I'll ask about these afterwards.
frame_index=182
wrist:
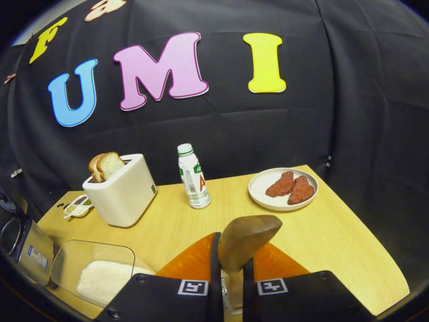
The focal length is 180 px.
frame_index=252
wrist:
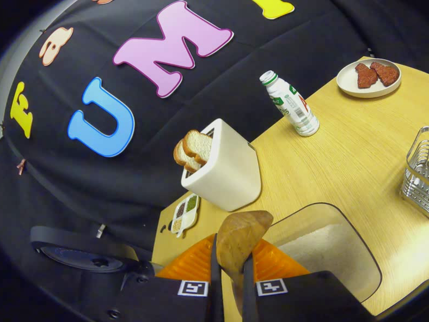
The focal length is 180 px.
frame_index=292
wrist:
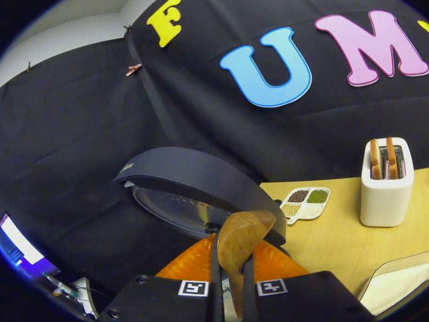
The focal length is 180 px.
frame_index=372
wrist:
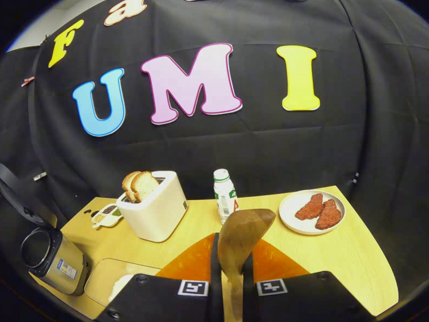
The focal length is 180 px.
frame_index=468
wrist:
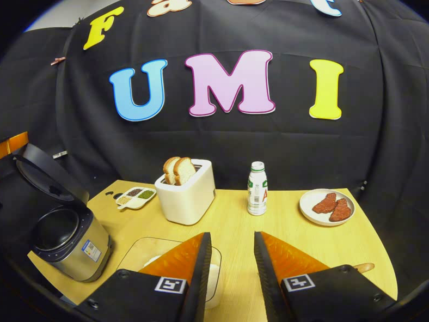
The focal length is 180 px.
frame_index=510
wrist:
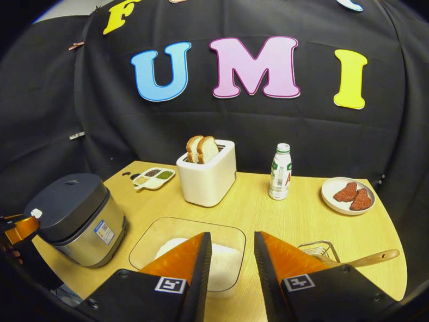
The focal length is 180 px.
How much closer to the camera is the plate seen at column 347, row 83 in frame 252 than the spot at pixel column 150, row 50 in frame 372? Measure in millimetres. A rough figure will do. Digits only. 197
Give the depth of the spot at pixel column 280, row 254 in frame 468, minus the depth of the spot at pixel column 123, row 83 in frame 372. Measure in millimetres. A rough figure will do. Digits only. -537
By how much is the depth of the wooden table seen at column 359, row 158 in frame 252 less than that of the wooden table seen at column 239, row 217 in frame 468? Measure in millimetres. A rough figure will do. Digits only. 307
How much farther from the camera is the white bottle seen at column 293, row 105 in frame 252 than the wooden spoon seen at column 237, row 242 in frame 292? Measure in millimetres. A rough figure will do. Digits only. 263
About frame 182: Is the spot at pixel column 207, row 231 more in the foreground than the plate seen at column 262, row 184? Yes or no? yes
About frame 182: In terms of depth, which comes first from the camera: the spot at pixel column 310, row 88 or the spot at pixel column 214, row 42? spot at pixel column 214, row 42
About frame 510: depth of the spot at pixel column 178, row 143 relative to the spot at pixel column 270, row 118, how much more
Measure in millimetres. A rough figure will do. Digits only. 175
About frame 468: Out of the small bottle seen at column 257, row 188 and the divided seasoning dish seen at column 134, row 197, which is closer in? small bottle
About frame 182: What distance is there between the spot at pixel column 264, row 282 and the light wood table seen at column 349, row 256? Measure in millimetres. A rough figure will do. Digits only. 325
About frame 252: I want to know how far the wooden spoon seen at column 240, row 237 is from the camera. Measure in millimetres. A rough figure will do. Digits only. 95
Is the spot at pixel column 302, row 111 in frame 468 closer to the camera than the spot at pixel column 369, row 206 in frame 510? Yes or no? no
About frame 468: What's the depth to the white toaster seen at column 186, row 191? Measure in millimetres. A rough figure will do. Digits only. 497
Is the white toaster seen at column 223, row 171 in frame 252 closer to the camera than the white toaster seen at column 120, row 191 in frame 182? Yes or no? yes
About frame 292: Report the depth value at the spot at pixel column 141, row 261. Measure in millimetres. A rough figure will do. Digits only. 975
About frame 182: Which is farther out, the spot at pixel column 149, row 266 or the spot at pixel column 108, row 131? spot at pixel column 108, row 131
